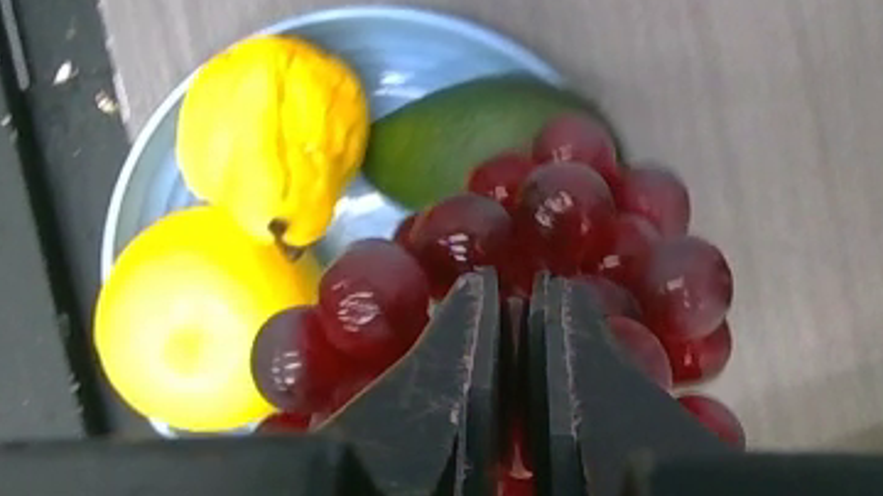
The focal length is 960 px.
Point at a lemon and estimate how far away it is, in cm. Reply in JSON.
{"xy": [268, 136], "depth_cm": 30.4}
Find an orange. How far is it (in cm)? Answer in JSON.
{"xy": [194, 310], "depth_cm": 30.4}
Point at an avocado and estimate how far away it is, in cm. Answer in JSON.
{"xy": [472, 124], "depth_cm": 32.5}
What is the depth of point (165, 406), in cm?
31.0
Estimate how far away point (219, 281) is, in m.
0.306
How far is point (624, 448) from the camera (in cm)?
8.2
